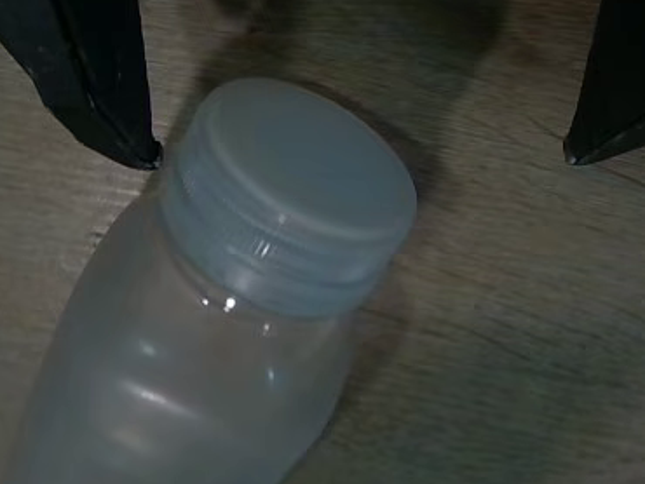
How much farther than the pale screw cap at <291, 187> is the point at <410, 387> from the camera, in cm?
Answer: ~5.8 centimetres
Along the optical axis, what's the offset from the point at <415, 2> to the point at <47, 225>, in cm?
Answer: ~3.6 centimetres
